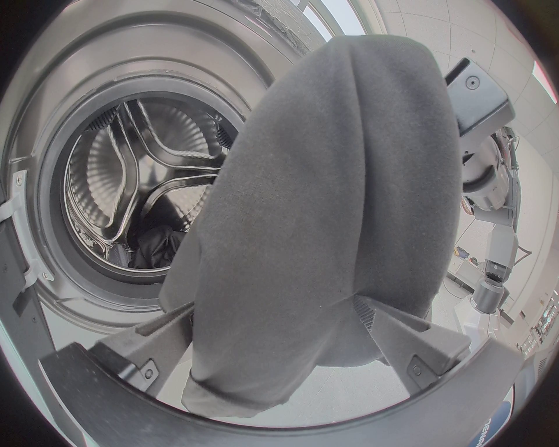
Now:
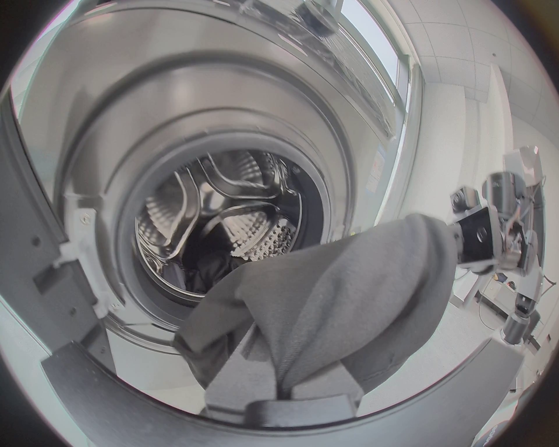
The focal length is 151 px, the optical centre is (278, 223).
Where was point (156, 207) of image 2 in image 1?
[98, 181]
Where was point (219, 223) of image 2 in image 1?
[162, 197]
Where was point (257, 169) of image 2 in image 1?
[203, 141]
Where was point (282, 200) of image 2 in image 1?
hidden
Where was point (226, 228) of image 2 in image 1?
[173, 203]
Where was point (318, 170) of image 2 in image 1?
[240, 117]
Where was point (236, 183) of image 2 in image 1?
[178, 153]
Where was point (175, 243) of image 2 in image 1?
[119, 223]
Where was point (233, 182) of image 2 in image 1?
[174, 152]
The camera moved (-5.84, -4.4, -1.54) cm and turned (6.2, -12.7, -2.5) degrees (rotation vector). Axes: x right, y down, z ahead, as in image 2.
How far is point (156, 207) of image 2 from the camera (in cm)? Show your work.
In image 1: (98, 181)
Lens distortion: too large to triangulate
Depth by eye ~ 33.8 cm
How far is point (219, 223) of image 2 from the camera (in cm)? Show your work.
In image 1: (162, 197)
Lens distortion: too large to triangulate
Depth by eye ~ 45.6 cm
